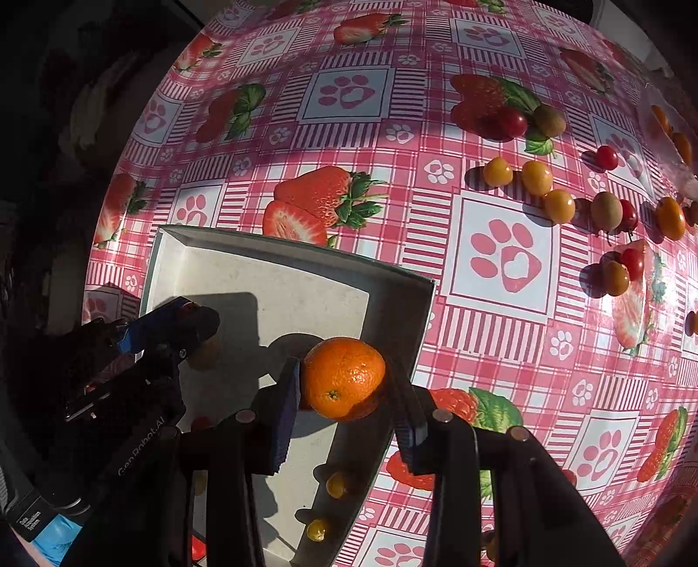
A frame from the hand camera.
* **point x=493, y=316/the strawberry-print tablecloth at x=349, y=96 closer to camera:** point x=493, y=316
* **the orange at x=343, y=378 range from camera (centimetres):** 10.2
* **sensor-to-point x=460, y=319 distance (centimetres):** 14.7
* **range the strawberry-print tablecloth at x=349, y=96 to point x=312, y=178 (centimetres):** 8.4
